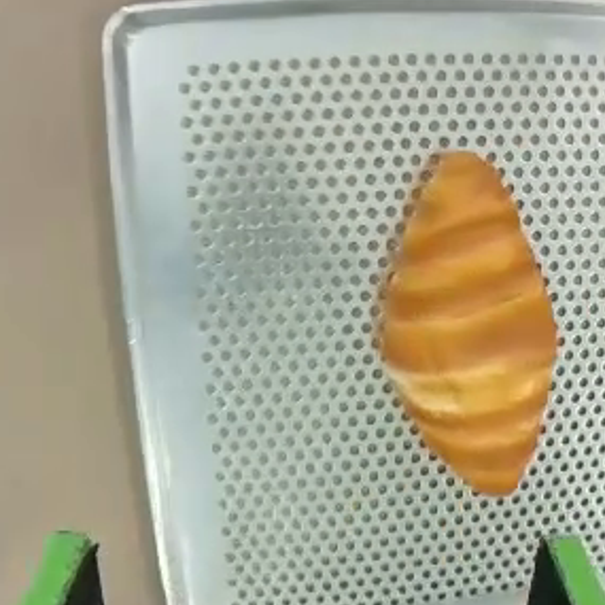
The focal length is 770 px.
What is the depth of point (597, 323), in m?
0.340
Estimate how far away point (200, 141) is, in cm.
30.8
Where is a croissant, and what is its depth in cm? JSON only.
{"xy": [468, 327], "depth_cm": 28.6}
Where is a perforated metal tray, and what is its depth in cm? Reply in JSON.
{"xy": [279, 122], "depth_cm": 30.4}
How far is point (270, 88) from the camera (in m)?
0.301
